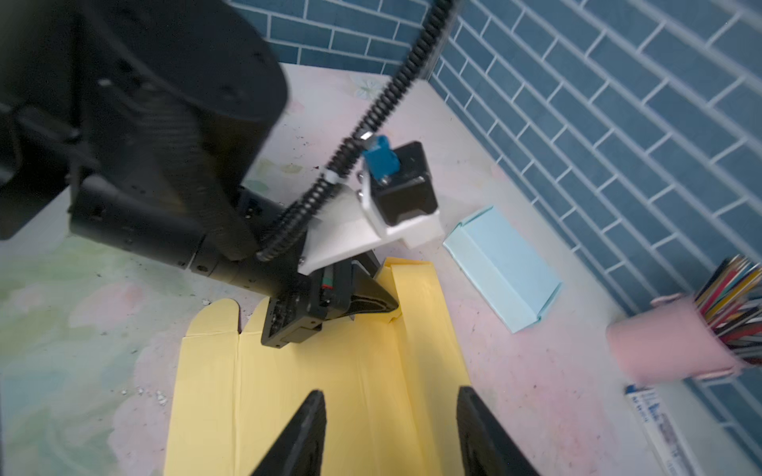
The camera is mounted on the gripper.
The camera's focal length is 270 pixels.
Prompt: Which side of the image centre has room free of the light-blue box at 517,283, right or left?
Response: Left

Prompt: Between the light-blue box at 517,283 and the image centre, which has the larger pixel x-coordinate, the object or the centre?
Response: The object

